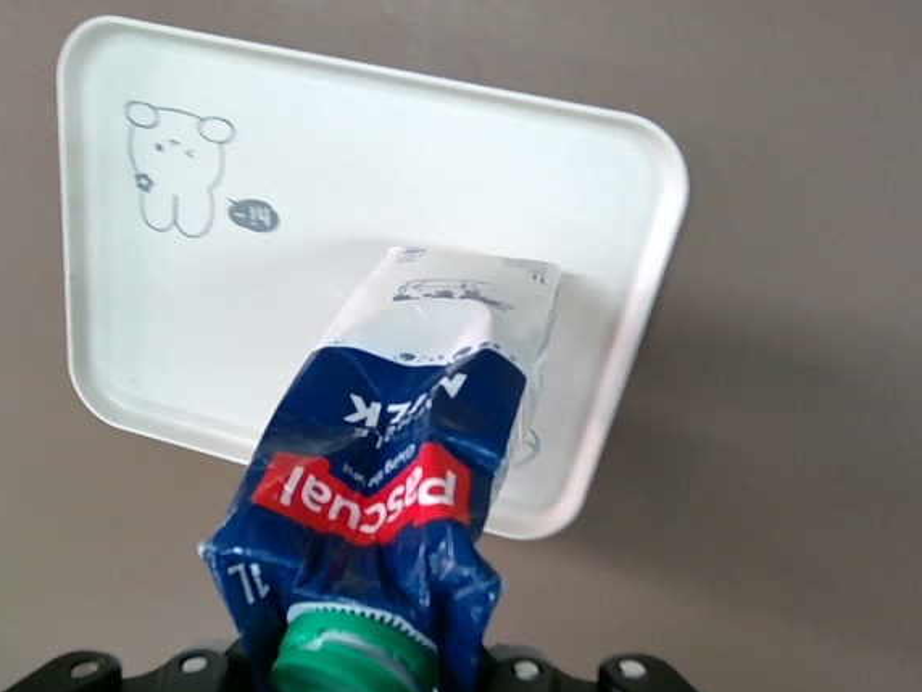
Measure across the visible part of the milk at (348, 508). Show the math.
Actual size ≈ 4.9 cm
Edges: (239, 487), (478, 535)
Apparent size = √((478 − 239)² + (535 − 487)²) = 244 px
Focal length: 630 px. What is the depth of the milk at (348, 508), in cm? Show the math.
Depth = focal length × actual size ÷ apparent size = 630 × 4.9 ÷ 244 = 12.7 cm
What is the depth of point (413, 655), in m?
0.112
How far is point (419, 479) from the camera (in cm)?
12.7
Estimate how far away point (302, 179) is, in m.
0.314
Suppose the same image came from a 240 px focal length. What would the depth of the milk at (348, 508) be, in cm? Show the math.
Depth = focal length × actual size ÷ apparent size = 240 × 4.9 ÷ 244 = 4.8 cm
